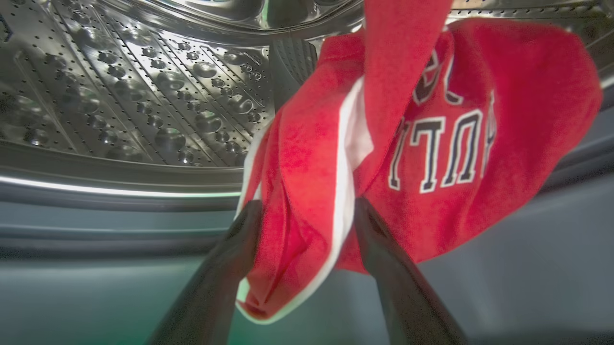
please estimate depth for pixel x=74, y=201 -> 10.8 cm
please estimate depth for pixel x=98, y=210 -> 11.0 cm
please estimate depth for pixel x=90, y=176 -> 11.4 cm
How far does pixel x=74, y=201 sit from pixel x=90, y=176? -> 1.5 cm
